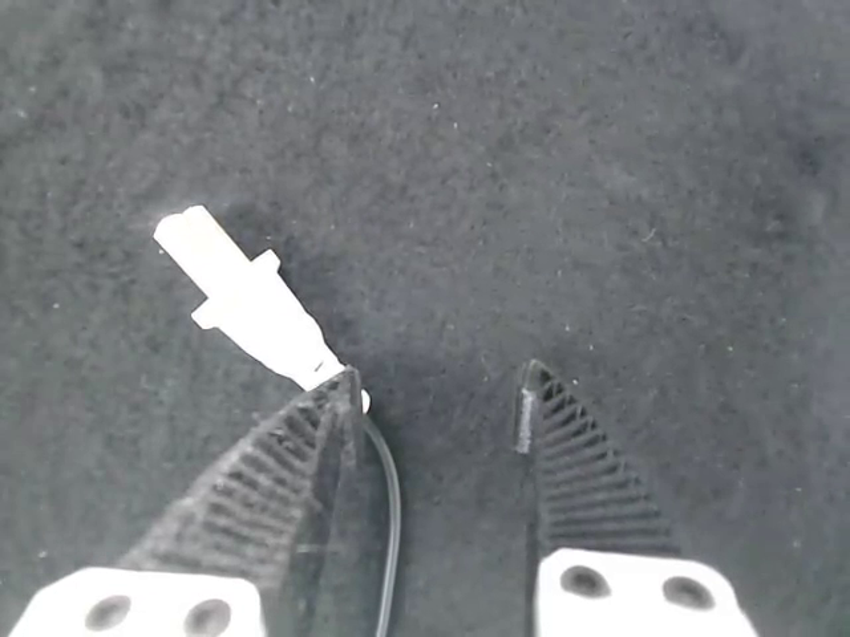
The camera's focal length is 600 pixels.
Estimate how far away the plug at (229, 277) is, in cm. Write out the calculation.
Actual span ~ 4.1 cm
Endpoints: (187, 208), (290, 379)
Span in pixels = sqrt((290 - 187)**2 + (379 - 208)**2) = 200 px
Distance = focal length * actual span / span in pixels = 600 * 4.1 / 200 = 12.3 cm
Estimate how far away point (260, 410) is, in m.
0.129
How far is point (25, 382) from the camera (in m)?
0.125
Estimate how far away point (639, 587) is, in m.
0.074
